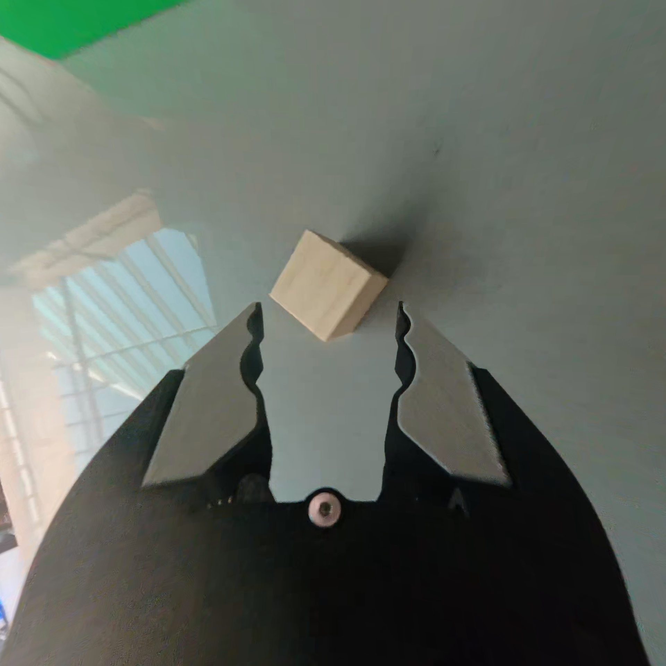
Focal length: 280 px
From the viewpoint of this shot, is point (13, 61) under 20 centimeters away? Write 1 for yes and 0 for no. 0
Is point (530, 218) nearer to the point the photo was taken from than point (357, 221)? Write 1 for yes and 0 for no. 1
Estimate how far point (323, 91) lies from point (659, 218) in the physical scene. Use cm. roughly 22.3 centimeters
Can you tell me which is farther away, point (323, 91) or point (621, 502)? Farther: point (323, 91)
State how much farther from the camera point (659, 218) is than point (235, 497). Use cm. 7.9 centimeters, approximately.
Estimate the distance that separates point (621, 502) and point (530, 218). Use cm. I'd say 17.9 centimeters.
